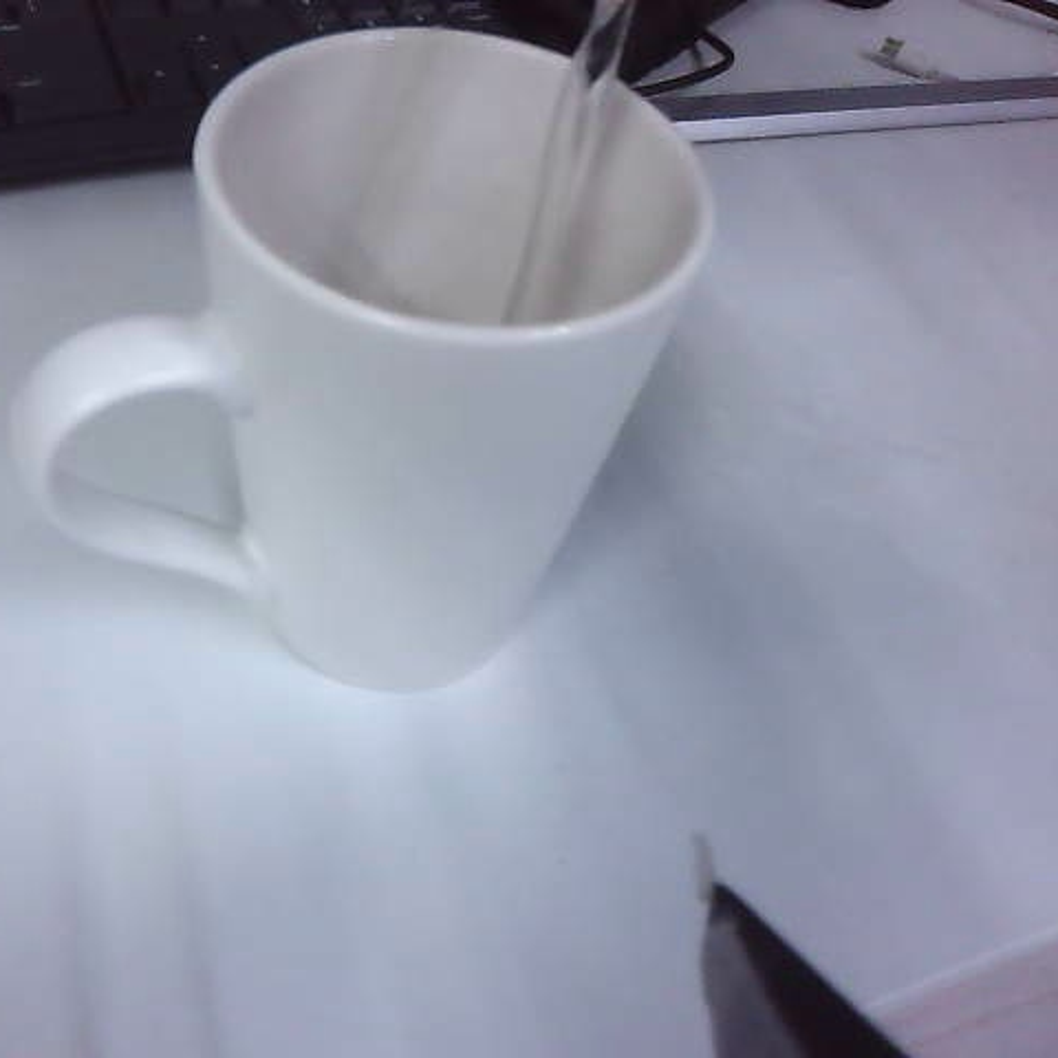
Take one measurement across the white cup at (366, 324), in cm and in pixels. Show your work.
True size ≈ 12.3 cm
Endpoints: (227, 584), (519, 43)
Size in the image = √((519 - 227)² + (584 - 43)²) = 615 px
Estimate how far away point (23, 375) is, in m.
0.287
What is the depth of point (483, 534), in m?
0.187
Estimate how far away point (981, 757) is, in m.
0.249
